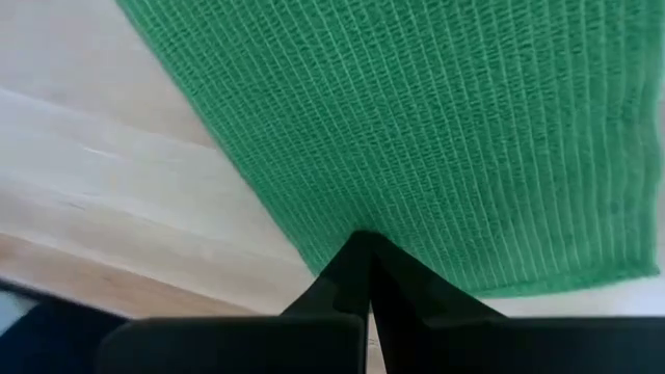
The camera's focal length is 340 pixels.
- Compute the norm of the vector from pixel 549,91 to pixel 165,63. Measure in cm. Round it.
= 9
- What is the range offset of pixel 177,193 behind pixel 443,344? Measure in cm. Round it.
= 6
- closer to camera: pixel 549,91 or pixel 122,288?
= pixel 549,91
